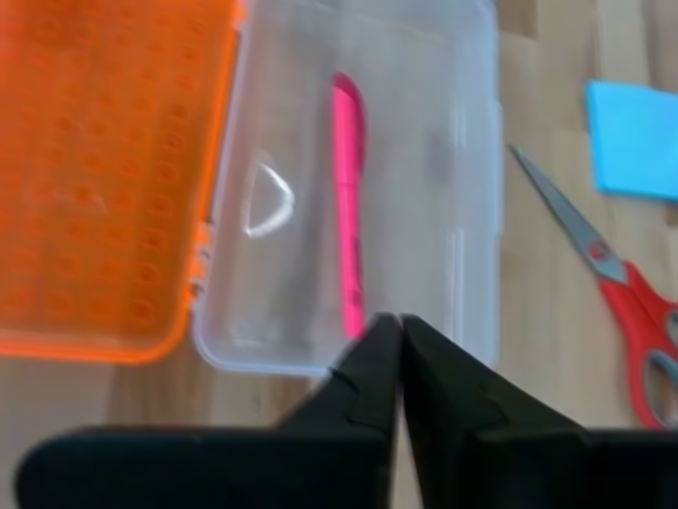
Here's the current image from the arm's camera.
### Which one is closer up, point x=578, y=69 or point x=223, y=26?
Of point x=223, y=26 and point x=578, y=69, the one nearer the lens is point x=223, y=26.

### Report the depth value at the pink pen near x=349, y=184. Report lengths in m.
From the lens, the pink pen near x=349, y=184 is about 0.235 m away.

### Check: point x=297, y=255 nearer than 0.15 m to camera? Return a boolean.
False

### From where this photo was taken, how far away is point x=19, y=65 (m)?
The depth of point x=19, y=65 is 0.232 m.

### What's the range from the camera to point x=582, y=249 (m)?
The distance from the camera to point x=582, y=249 is 0.264 m.

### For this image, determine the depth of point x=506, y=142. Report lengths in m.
Relative to the camera, point x=506, y=142 sits at a depth of 0.276 m.

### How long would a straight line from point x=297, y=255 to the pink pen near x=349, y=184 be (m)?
The vector from point x=297, y=255 to the pink pen near x=349, y=184 has a length of 0.045 m.

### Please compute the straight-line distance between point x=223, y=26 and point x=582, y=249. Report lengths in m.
The estimated distance from point x=582, y=249 to point x=223, y=26 is 0.243 m.

